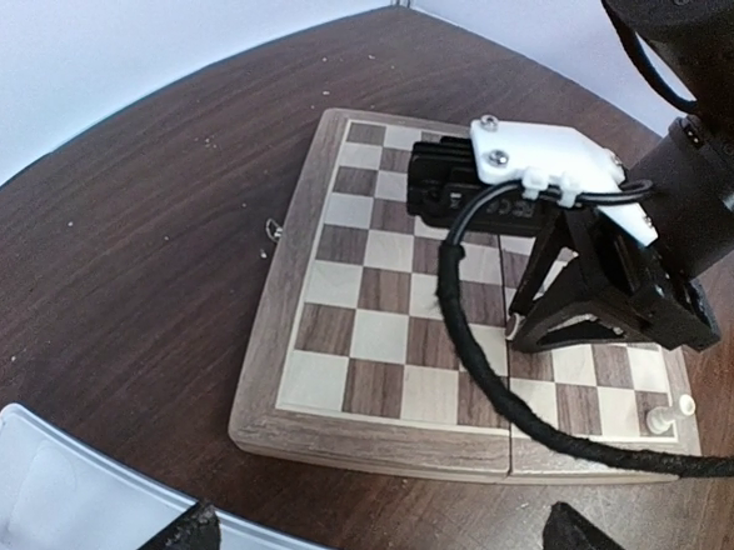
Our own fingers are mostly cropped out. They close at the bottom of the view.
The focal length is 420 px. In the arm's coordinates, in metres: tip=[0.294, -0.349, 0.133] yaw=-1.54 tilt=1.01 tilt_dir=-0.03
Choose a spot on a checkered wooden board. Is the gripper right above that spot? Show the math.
Checkered wooden board: at (372, 359)
Spot straight below the gripper: (359, 546)
Error right in the image ≈ 0.003 m
Error up in the image ≈ 0.095 m
Image right, in the arm's axes = (cos(yaw), sin(yaw)) = (cos(-1.54), sin(-1.54)) = (0.031, -1.000)
Image up, in the arm's axes = (-sin(yaw), cos(yaw)) = (1.000, 0.031)
Move = error right × image right + error up × image up = 0.003 × (0.031, -1.000) + 0.095 × (1.000, 0.031) = (0.095, 0.000) m
Goal = tip + move = (0.294, -0.349) + (0.095, 0.000) = (0.389, -0.349) m
Length of the move = √(0.095² + 0.000²) = 0.095 m
Lined up (within 0.02 m)? 0.095 ≥ 0.02, so no
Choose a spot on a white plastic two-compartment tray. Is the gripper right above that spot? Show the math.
White plastic two-compartment tray: at (58, 513)
Spot straight below the gripper: (359, 546)
Error right in the image ≈ -0.172 m
Error up in the image ≈ -0.009 m, ignoring height (the point only appears above the landing spot because of the viewpoint)
Image right, in the arm's axes = (cos(yaw), sin(yaw)) = (cos(-1.54), sin(-1.54)) = (0.031, -1.000)
Image up, in the arm's axes = (-sin(yaw), cos(yaw)) = (1.000, 0.031)
Move = error right × image right + error up × image up = -0.172 × (0.031, -1.000) + (-0.009) × (1.000, 0.031) = (-0.014, 0.172) m
Goal = tip + move = (0.294, -0.349) + (-0.014, 0.172) = (0.280, -0.177) m
Length of the move = √((-0.014)² + 0.172²) = 0.173 m
Lined up (within 0.02 m)? 0.173 ≥ 0.02, so no
